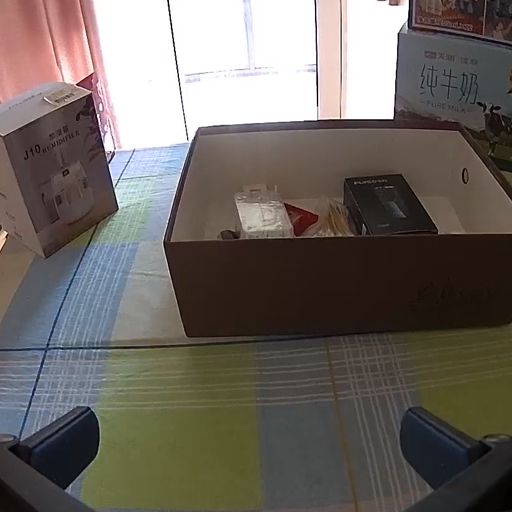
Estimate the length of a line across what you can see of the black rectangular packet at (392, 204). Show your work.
Real size ≈ 9.3 cm
Edges: (345, 205), (422, 204)
Size in the image = sqrt((422 - 345)^2 + (205 - 204)^2) = 77 px
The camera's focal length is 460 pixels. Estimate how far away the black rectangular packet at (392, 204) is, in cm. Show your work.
Depth = focal length * real size / size in the image = 460 * 9.3 / 77 = 55.6 cm
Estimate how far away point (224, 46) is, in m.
1.593
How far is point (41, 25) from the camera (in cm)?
123.8
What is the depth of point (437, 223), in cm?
56.0
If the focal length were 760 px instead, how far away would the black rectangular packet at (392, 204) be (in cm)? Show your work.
Depth = focal length * real size / size in the image = 760 * 9.3 / 77 = 91.8 cm
